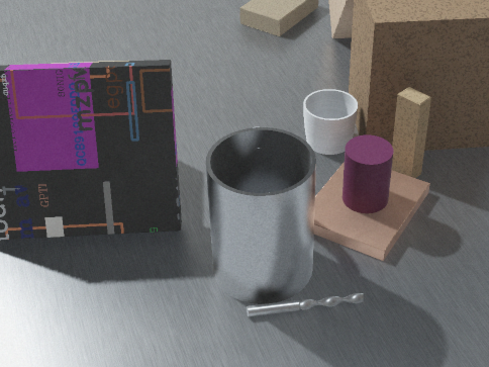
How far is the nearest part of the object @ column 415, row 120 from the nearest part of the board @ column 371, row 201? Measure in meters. 0.004 m
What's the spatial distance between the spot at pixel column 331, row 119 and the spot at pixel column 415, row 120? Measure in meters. 0.076 m
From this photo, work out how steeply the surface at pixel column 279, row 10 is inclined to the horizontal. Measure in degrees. 0°
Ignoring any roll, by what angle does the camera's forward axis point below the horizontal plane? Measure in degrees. 40°
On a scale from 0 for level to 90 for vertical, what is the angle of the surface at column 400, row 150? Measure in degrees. 90°
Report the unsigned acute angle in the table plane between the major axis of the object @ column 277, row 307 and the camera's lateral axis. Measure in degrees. 7°
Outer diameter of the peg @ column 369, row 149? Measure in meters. 0.037 m
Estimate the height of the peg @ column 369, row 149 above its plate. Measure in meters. 0.049 m
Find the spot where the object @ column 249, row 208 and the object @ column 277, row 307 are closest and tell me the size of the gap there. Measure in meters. 0.004 m
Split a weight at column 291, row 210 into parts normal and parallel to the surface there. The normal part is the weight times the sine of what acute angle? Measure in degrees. 0°
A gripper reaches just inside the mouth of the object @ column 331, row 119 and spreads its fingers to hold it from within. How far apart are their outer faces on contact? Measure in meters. 0.044 m
